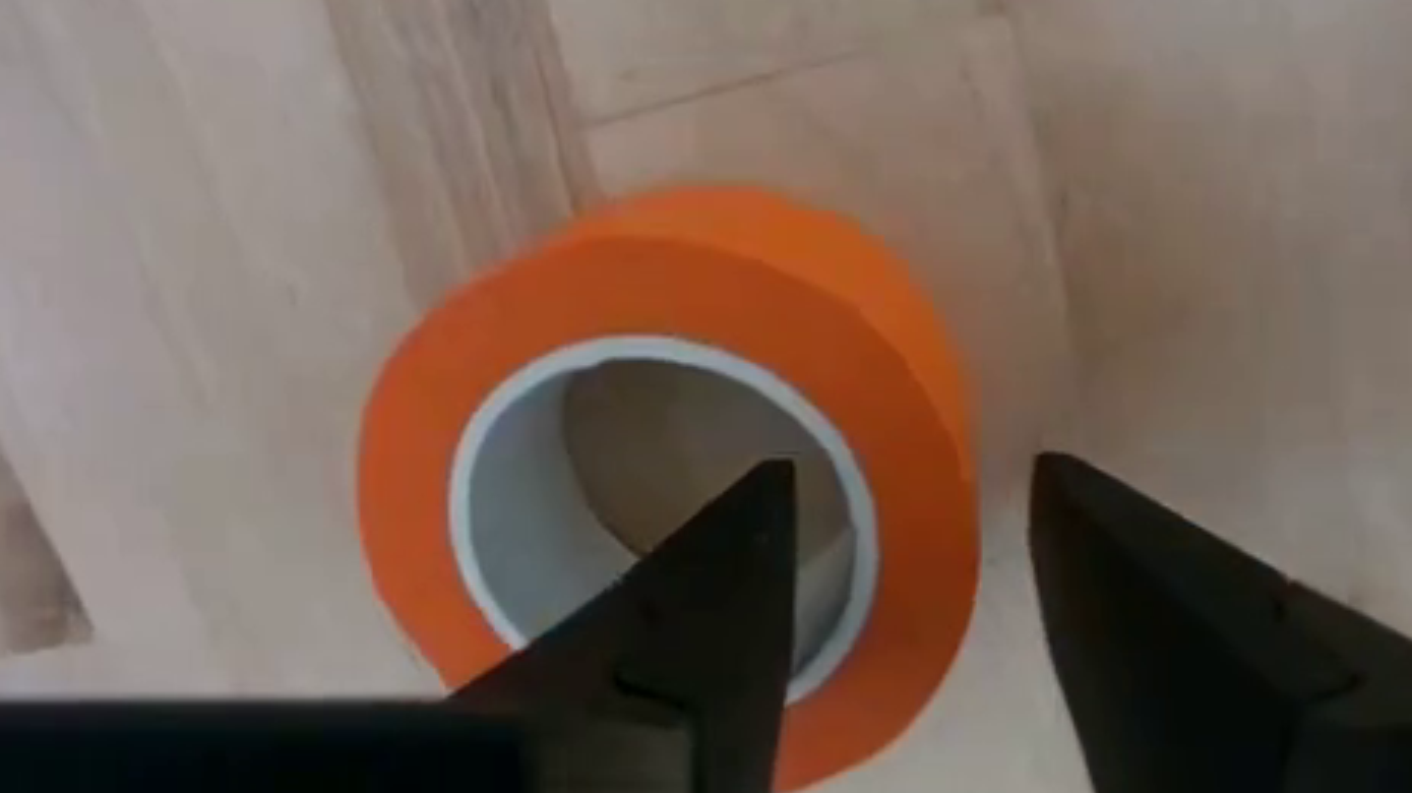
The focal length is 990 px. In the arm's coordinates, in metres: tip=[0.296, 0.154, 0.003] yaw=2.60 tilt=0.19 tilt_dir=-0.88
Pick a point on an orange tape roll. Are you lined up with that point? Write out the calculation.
Orange tape roll: pixel (672, 459)
Where the gripper would land: (913, 493)
Error right in the image ≈ -0.029 m
Error up in the image ≈ 0.001 m
Image right, in the arm's axes = (cos(yaw), sin(yaw)) = (cos(2.60), sin(2.60)) = (-0.857, 0.516)
Image up, in the arm's axes = (-sin(yaw), cos(yaw)) = (-0.516, -0.857)
Move = error right × image right + error up × image up = -0.029 × (-0.857, 0.516) + 0.001 × (-0.516, -0.857) = (0.024, -0.016) m
Target = tip + move = (0.296, 0.154) + (0.024, -0.016) = (0.320, 0.138) m
Length of the move = √(0.024² + (-0.016)²) = 0.029 m
Lined up (within 0.02 m)? 0.029 ≥ 0.02, so no
